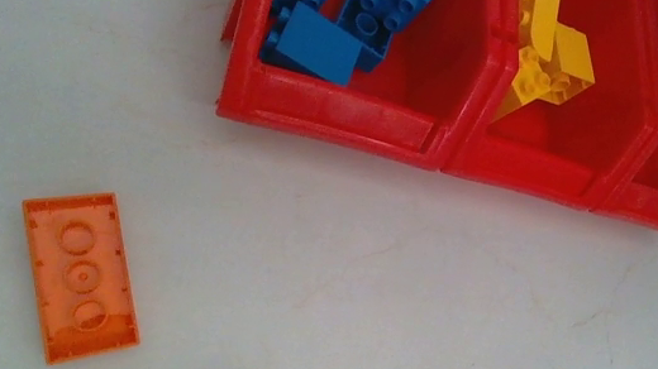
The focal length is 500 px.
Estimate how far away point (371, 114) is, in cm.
24.1
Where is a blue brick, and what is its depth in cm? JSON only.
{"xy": [308, 44], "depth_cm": 24.0}
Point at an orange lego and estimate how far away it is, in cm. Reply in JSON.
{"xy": [85, 303], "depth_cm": 19.6}
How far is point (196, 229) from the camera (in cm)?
23.1
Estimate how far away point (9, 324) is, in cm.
18.9
